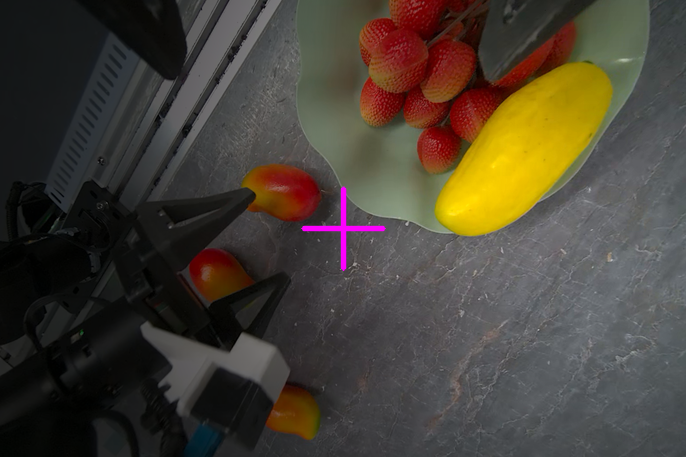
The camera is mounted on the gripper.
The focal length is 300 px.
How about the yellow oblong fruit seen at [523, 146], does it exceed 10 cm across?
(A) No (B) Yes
A
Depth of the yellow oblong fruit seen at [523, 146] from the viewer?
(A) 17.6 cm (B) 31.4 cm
A
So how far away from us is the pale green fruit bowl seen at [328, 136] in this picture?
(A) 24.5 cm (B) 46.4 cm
A
